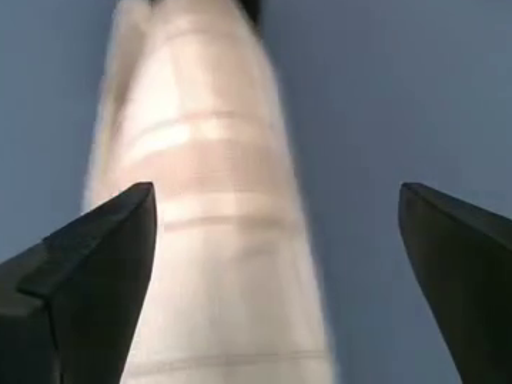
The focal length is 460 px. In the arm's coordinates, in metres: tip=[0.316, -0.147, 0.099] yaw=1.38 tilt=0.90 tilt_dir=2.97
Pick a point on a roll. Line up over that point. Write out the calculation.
Roll: at (206, 199)
Where the gripper would land: (270, 278)
Gap right in the picture ≈ -0.022 m
Gap up in the picture ≈ 0.026 m
Picture right, in the arm's axes = (cos(yaw), sin(yaw)) = (cos(1.38), sin(1.38)) = (0.190, 0.982)
Picture up, in the arm's axes = (-sin(yaw), cos(yaw)) = (-0.982, 0.190)
Move = gap right · picture right + gap up · picture up = -0.022 · (0.190, 0.982) + 0.026 · (-0.982, 0.190) = (-0.030, -0.017) m
Target = tip + move = (0.316, -0.147) + (-0.030, -0.017) = (0.286, -0.164) m
Distance to move = √((-0.030)² + (-0.017)²) = 0.034 m
Lined up to begin with (within 0.02 m)? 0.034 ≥ 0.02, so no
